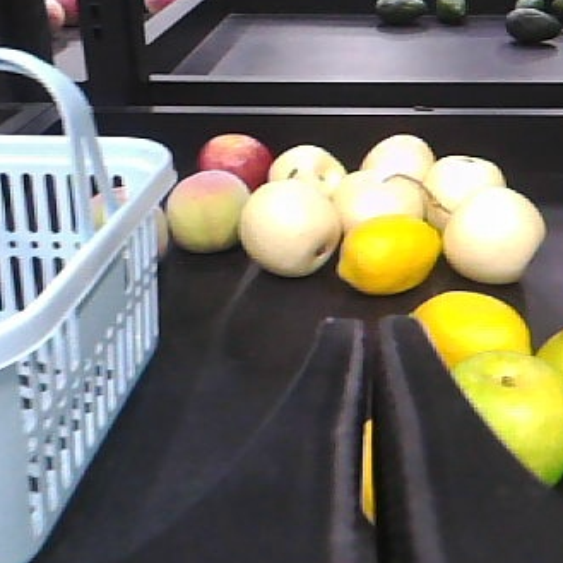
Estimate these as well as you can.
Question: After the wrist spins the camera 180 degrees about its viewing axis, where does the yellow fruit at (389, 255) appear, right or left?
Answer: Left.

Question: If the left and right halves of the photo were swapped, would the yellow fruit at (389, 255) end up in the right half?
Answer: No.

